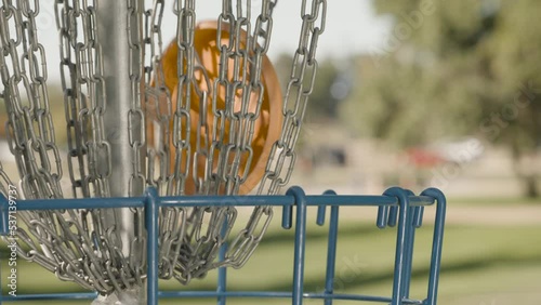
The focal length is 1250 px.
### Give me the longest visible dimension of the orange frisbee disc at [212, 71]. Measure in m. Tell me briefly.
Probably 0.20 m.

